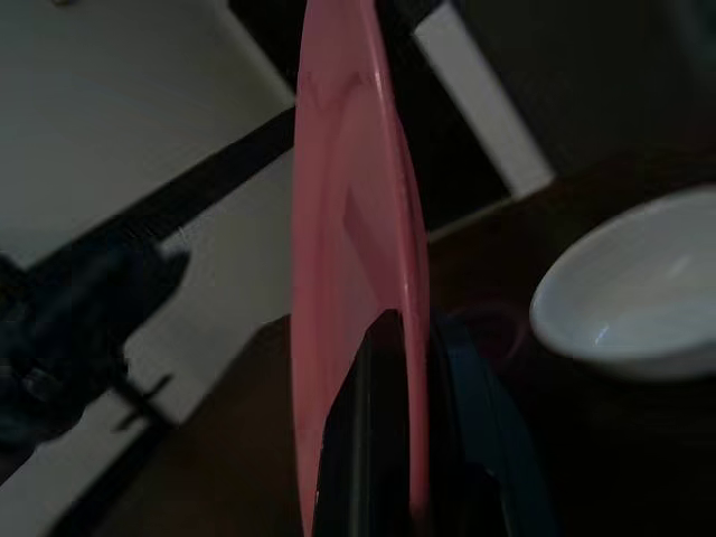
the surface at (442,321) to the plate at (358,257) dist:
7.4 cm
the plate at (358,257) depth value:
15.5 cm
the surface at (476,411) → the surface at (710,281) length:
27.6 cm
